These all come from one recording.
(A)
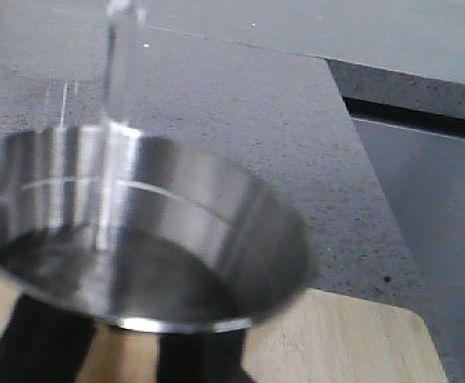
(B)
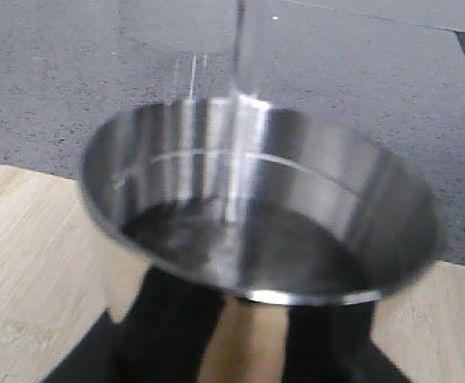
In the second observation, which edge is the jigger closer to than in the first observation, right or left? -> right
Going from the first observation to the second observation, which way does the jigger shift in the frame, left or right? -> right
